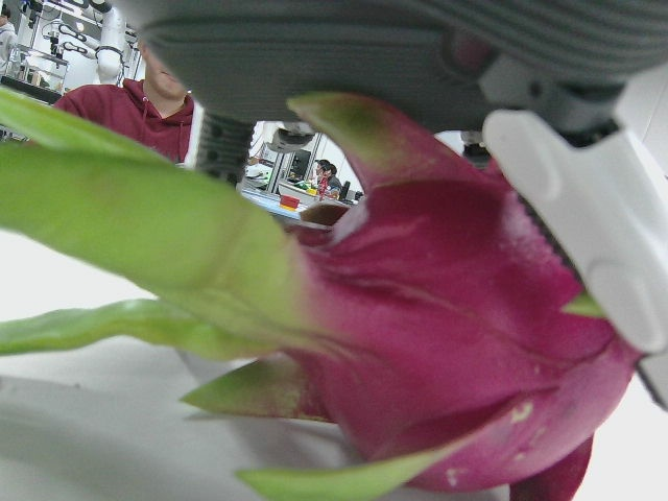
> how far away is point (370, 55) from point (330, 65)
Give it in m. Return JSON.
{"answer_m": 0.008}
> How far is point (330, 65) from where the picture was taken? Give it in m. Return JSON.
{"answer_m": 0.088}
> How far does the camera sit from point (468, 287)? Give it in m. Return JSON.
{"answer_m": 0.100}
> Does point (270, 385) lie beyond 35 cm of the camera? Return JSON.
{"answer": false}
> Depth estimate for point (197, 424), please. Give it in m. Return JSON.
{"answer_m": 0.143}
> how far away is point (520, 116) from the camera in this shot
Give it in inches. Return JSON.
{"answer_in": 3.1}
